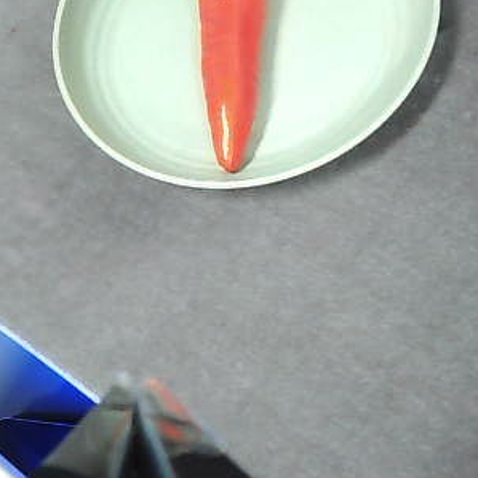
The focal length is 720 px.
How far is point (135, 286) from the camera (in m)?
0.368
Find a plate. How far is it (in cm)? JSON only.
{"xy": [339, 37], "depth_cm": 38.0}
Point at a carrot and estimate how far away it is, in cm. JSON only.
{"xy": [231, 31], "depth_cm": 36.3}
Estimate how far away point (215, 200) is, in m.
0.373
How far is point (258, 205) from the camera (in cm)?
36.6
